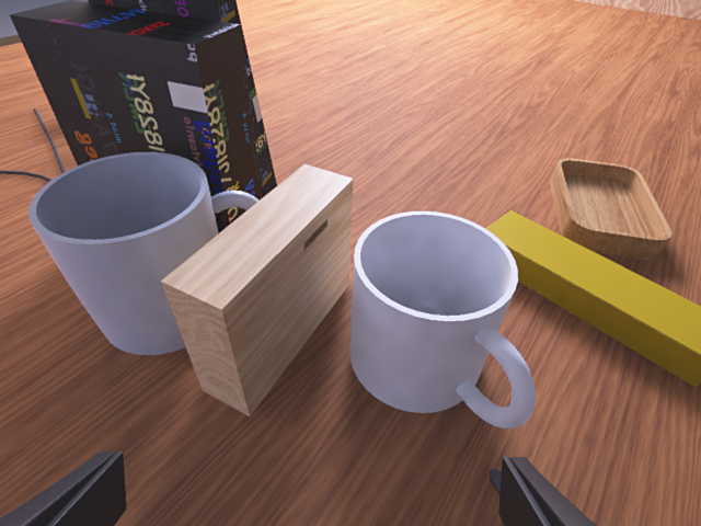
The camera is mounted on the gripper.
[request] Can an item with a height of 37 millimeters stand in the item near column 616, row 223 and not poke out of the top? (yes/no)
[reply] no
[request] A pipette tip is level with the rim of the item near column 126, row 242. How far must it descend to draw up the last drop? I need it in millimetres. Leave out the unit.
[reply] 91
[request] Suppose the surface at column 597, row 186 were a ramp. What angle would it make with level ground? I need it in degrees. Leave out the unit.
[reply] 0
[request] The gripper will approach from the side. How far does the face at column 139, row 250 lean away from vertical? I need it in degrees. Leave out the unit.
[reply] 0
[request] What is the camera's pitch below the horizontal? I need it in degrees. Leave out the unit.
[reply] 42
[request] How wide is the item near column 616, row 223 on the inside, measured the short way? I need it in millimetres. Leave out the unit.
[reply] 70
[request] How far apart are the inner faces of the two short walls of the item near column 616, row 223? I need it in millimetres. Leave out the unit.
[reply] 113
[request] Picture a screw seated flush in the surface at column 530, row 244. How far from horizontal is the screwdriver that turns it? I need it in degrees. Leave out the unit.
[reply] 90
